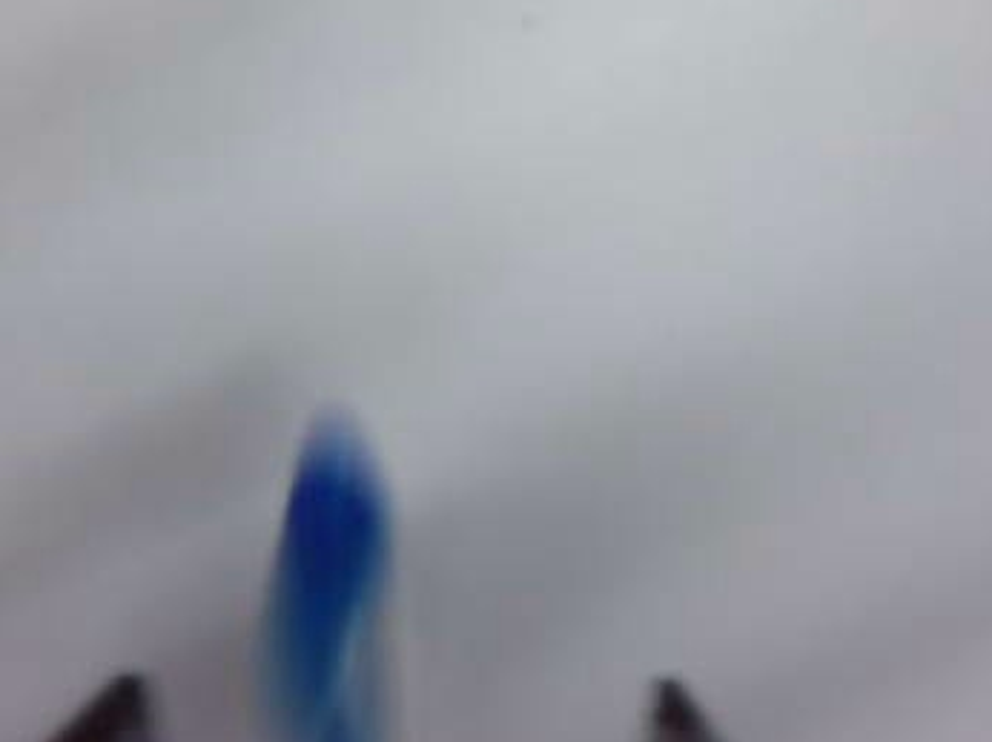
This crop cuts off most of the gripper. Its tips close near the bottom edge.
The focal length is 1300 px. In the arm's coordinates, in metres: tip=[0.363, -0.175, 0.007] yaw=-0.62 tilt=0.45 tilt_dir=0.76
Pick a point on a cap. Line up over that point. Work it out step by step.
Cap: at (334, 617)
Spot straight below the gripper: (398, 501)
Error right in the image ≈ -0.007 m
Error up in the image ≈ -0.014 m
Image right, in the arm's axes = (cos(yaw), sin(yaw)) = (cos(-0.62), sin(-0.62)) = (0.814, -0.581)
Image up, in the arm's axes = (-sin(yaw), cos(yaw)) = (0.581, 0.814)
Move = error right × image right + error up × image up = -0.007 × (0.814, -0.581) + (-0.014) × (0.581, 0.814) = (-0.014, -0.007) m
New position = tip + move = (0.363, -0.175) + (-0.014, -0.007) = (0.349, -0.182) m
Length of the move = √((-0.014)² + (-0.007)²) = 0.016 m
Lined up before moving (within 0.02 m)? 0.016 < 0.02, so yes
